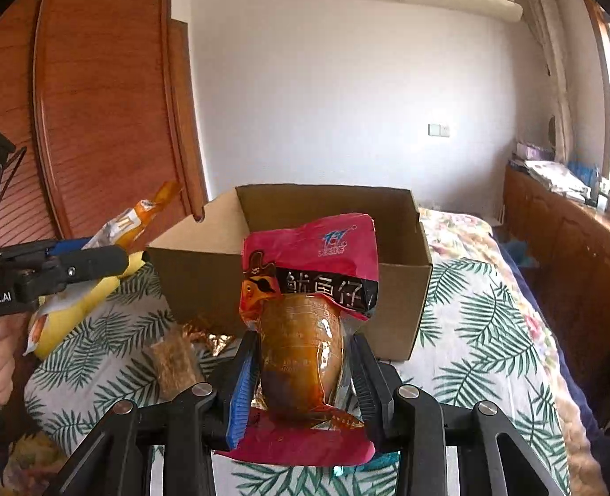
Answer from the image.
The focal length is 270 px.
point [382, 426] depth: 62 mm.
distance from camera to point [441, 58]: 1439 mm.
how much farther point [256, 120] is than point [450, 338]: 1708 mm.
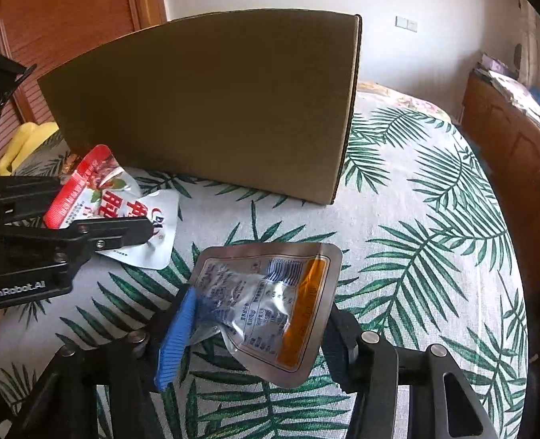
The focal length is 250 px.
point [222, 351] depth: 106 mm.
distance from camera to point [299, 230]: 155 mm.
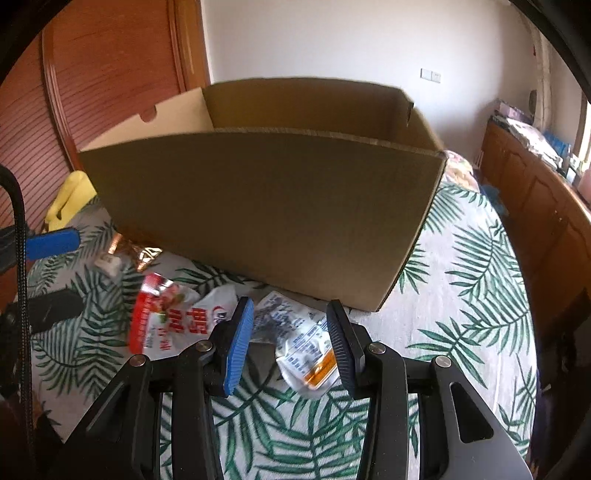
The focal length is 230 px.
point [467, 309] depth: 143 mm.
distance from camera to point [414, 347]: 131 mm.
